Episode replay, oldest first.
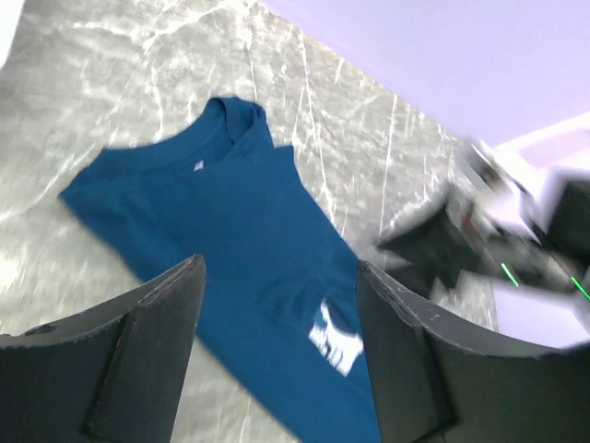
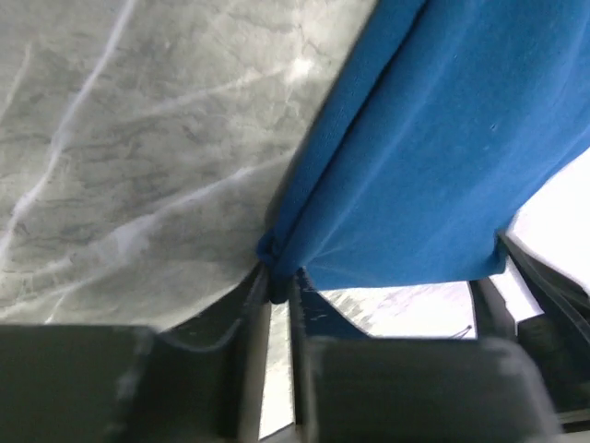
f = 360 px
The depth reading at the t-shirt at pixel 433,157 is 15.9 centimetres.
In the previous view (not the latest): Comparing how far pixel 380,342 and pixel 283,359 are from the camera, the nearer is pixel 380,342.
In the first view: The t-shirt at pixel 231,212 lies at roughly 39.0 centimetres from the camera.
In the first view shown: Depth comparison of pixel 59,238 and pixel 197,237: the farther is pixel 197,237.
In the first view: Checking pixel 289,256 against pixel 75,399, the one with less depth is pixel 75,399.
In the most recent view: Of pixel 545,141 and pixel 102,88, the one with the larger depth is pixel 545,141.
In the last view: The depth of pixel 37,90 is 6.8 centimetres.
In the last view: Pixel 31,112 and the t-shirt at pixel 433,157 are 14.4 centimetres apart.
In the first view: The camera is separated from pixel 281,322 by 40.2 centimetres.
